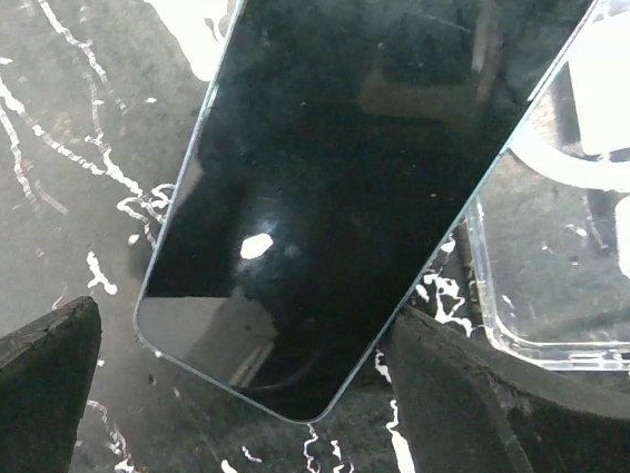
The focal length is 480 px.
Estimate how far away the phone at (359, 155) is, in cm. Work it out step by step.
True span ≈ 7.0 cm
Endpoints: (219, 69), (460, 218)
Span in pixels = √((460 − 219)² + (218 − 69)²) = 283 px
Depth = focal length × true span / span in pixels = 480 × 7.0 / 283 = 11.9 cm
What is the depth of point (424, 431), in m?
0.116
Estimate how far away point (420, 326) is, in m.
0.121
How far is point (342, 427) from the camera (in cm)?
17.1
